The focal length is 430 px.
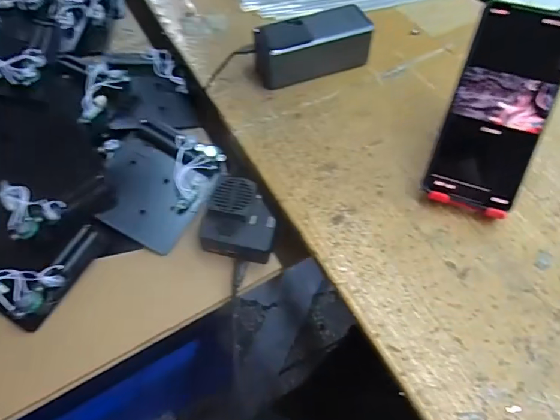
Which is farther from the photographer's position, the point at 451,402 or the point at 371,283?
the point at 371,283

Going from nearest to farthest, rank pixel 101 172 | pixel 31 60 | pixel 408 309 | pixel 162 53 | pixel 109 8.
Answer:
pixel 408 309
pixel 101 172
pixel 31 60
pixel 162 53
pixel 109 8

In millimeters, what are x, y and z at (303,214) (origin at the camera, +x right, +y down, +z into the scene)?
(22, 4, 390)

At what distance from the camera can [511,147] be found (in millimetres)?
358

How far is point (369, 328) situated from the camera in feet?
1.092

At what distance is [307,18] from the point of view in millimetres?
475

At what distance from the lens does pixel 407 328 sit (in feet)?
1.083

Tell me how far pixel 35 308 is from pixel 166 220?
0.143 meters

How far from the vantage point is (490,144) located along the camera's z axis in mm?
362

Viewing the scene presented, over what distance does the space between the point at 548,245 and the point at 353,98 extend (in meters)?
0.240

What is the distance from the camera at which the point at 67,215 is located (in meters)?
0.418

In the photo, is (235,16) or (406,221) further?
(235,16)

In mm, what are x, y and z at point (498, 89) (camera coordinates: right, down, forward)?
(182, -101, 355)

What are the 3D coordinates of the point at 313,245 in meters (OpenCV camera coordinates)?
(0.030, 0.032, 0.374)

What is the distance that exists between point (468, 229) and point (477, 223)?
0.011 metres

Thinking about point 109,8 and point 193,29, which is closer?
point 193,29

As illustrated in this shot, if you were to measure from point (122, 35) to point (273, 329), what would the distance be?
2.456 ft

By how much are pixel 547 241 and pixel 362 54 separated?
27.7cm

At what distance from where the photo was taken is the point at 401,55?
0.518 metres

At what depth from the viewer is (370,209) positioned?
394 mm

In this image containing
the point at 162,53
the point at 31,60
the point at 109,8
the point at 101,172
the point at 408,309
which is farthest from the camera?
the point at 109,8

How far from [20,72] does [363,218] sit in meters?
0.423

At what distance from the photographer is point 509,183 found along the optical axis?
36.4cm
